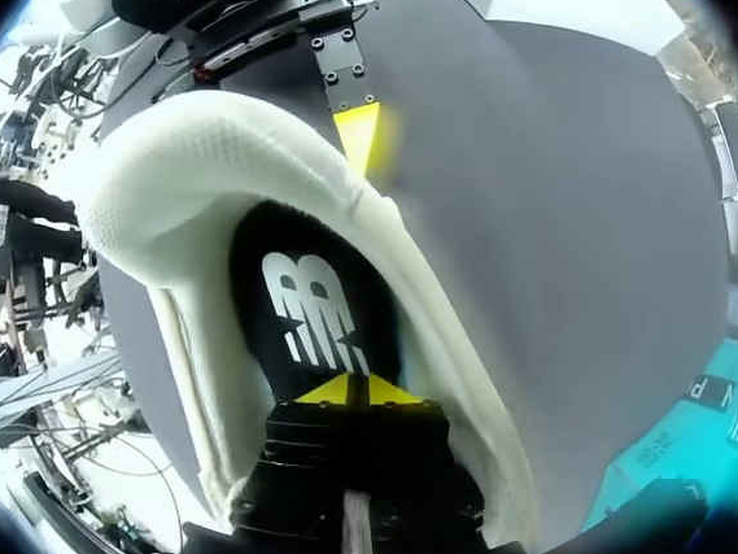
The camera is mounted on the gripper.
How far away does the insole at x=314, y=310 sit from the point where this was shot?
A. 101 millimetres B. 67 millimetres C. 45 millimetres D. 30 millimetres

A

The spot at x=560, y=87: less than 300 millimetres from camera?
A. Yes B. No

A

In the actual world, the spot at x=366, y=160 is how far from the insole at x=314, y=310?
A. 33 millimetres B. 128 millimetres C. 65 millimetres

C

